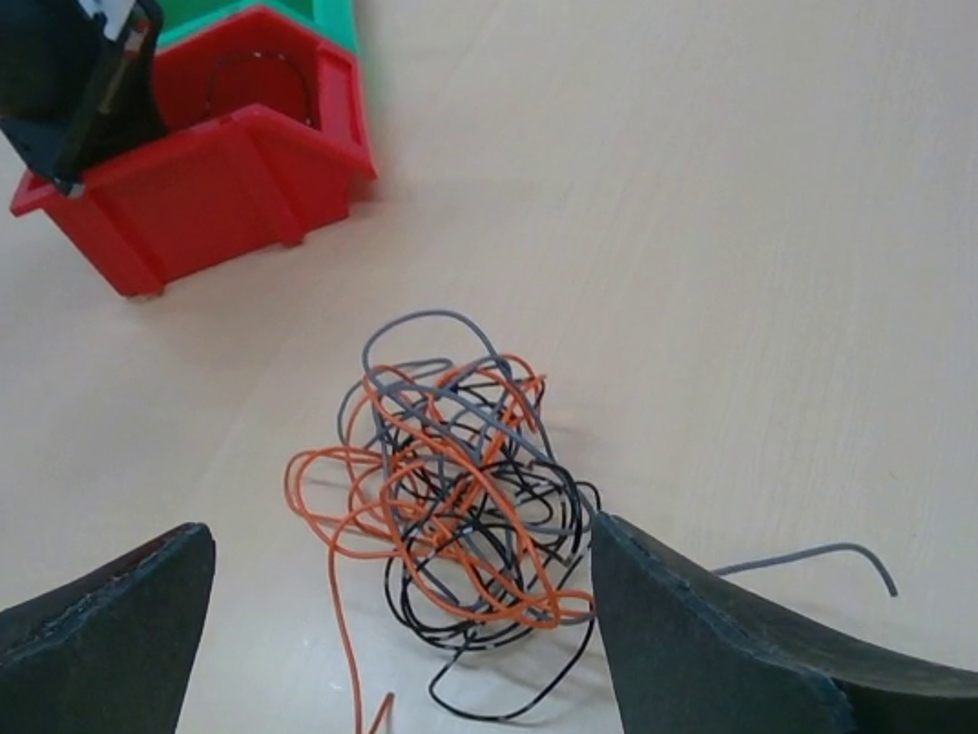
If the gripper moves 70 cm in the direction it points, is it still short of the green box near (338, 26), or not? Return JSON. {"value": false}
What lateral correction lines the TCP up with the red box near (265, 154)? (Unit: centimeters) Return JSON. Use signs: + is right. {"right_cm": -7.3}
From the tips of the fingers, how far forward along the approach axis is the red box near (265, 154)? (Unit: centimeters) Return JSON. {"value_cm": 26.0}
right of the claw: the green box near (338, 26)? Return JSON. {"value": false}
